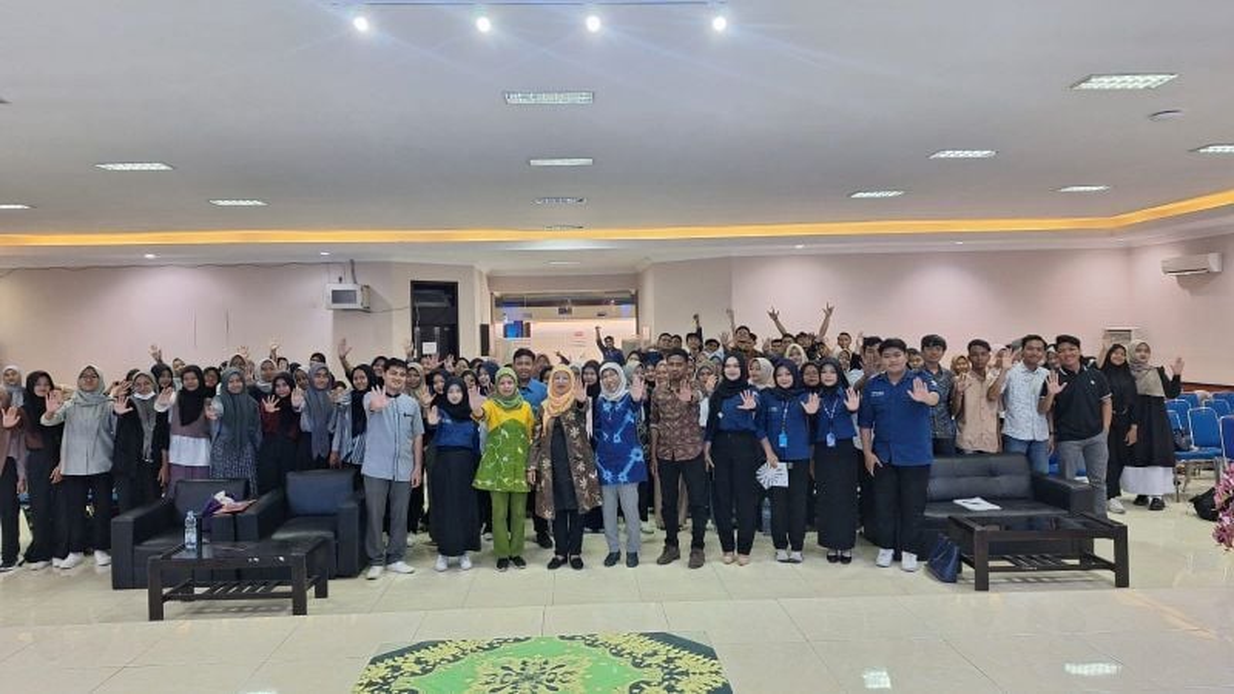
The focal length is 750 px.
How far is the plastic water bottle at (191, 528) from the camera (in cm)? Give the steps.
Endpoints: (192, 510), (191, 550)
Physical size ~ 27.3 cm
Size in pixels = sqrt((192 - 191)**2 + (550 - 510)**2) = 40 px
Depth = focal length * physical size / size in pixels = 750 * 27.3 / 40 = 511.9 cm
